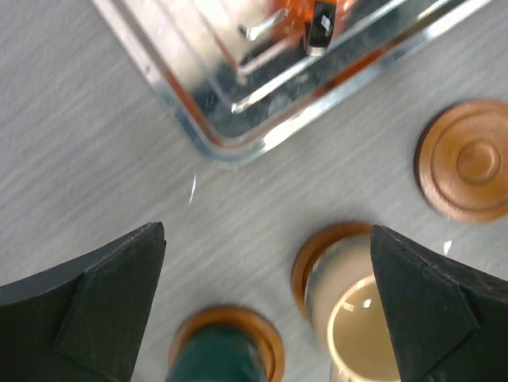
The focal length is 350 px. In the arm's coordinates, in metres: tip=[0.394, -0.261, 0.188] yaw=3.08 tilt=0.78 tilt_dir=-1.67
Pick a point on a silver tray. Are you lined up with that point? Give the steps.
Silver tray: pixel (247, 89)
Spot straight below the gripper: (263, 192)
Offset right in the image ~ -0.014 m
Offset up in the image ~ 0.089 m
Image right, in the arm's axes = (cos(yaw), sin(yaw)) = (cos(3.08), sin(3.08)) = (-0.998, 0.062)
Image up, in the arm's axes = (-sin(yaw), cos(yaw)) = (-0.062, -0.998)
Move = offset right * image right + offset up * image up = -0.014 * (-0.998, 0.062) + 0.089 * (-0.062, -0.998) = (0.008, -0.090) m
Target = tip + move = (0.394, -0.261) + (0.008, -0.090) = (0.402, -0.351) m
Distance to move = sqrt(0.008**2 + (-0.090)**2) = 0.090 m
Lined up (within 0.02 m)? 0.090 >= 0.02, so no
